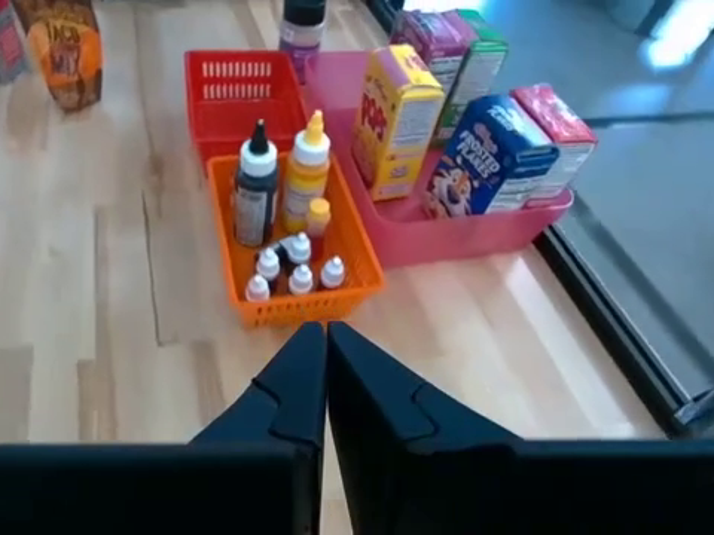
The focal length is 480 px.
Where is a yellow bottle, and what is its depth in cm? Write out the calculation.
Pixel: (310, 162)
Edges: (288, 168), (326, 175)
Size in the image = sqrt((326 - 288)^2 + (175 - 168)^2) = 39 px
Actual size: about 3.1 cm
Distance = focal length * actual size / size in the image = 480 * 3.1 / 39 = 38.2 cm
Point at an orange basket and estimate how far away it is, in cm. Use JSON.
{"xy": [323, 305], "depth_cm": 35.7}
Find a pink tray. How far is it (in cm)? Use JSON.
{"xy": [412, 238], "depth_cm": 40.0}
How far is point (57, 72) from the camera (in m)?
0.49
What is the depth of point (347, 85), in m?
0.54
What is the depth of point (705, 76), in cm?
252.4
